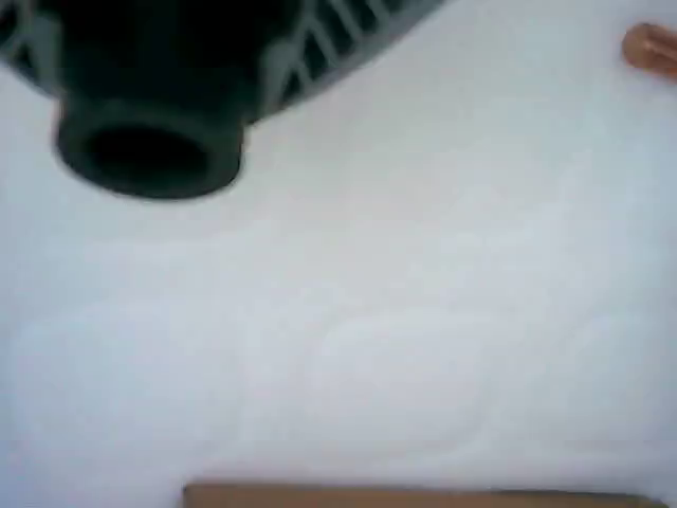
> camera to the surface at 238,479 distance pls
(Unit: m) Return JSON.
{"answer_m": 0.176}
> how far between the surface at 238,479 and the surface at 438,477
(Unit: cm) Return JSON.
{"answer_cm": 7.2}
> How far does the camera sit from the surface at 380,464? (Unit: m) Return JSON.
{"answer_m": 0.171}
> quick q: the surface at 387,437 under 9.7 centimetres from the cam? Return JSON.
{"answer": false}
